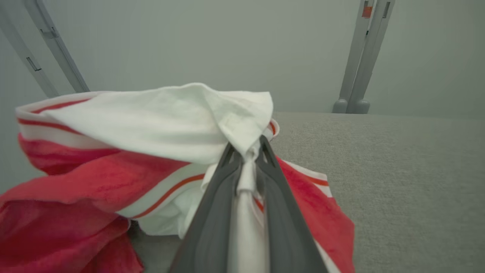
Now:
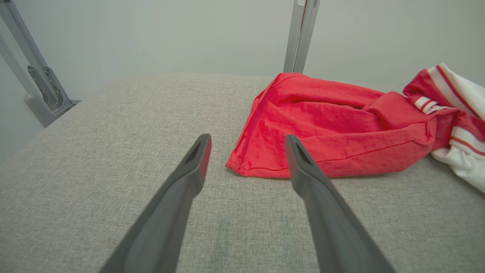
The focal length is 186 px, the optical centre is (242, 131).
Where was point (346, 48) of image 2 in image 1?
[420, 67]
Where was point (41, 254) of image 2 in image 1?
out of view
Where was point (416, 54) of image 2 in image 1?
out of view
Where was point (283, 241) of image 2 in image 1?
out of view
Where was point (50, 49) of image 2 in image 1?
[90, 80]
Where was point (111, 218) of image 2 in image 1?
out of view
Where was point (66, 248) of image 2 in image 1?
out of view
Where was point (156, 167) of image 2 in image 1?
out of view
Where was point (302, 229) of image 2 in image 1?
out of view
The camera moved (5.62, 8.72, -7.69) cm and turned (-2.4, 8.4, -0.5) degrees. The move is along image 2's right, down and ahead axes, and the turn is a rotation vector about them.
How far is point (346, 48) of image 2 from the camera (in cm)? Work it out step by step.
Match in image 1: (420, 67)
Lens distortion: too large to triangulate
Depth ≈ 61.7 cm
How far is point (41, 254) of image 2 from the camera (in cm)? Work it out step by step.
Match in image 1: out of view, so can't triangulate
Depth ≈ 12.9 cm
